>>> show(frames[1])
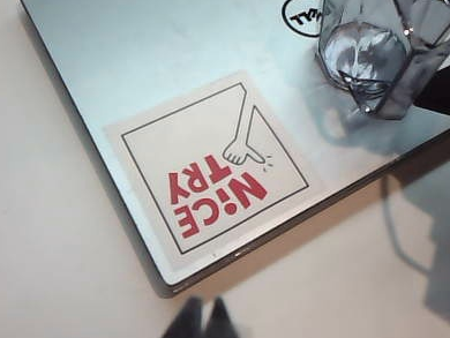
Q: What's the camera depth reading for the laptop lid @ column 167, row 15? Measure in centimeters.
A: roughly 34.0 centimeters
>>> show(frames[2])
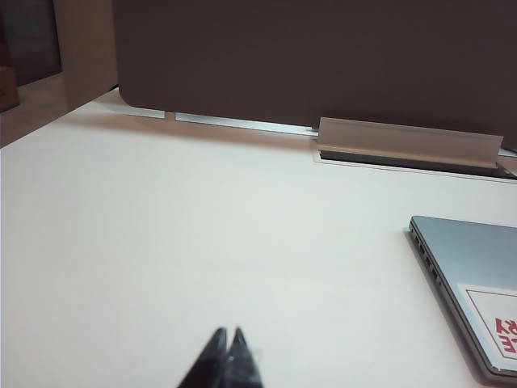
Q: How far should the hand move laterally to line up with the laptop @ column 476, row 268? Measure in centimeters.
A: right by 22.6 centimeters
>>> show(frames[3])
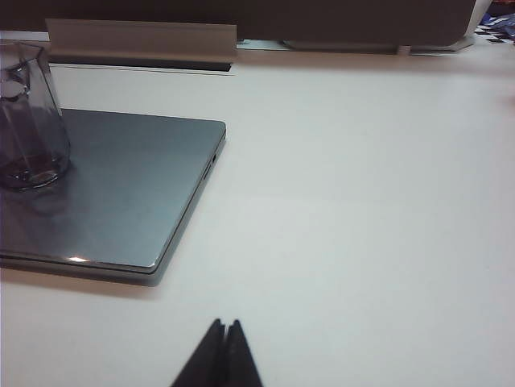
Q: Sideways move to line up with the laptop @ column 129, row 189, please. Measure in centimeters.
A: left by 11.0 centimeters
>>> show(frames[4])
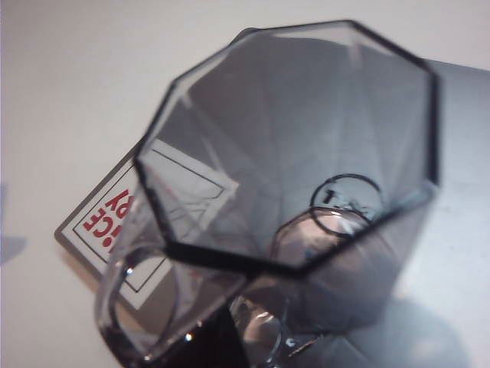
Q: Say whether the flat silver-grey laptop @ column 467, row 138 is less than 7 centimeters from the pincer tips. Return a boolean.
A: false
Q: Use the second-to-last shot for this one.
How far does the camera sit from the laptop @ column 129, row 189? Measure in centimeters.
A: roughly 31.8 centimeters
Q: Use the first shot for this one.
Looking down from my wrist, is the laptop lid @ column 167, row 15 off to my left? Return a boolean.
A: true
